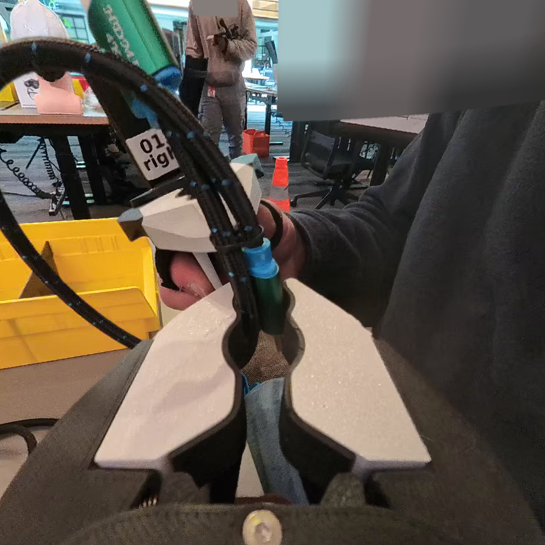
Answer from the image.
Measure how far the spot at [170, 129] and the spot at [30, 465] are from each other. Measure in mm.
81 mm
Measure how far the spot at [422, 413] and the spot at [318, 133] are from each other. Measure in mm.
2817 mm
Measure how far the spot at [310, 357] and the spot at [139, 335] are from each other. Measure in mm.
377 mm
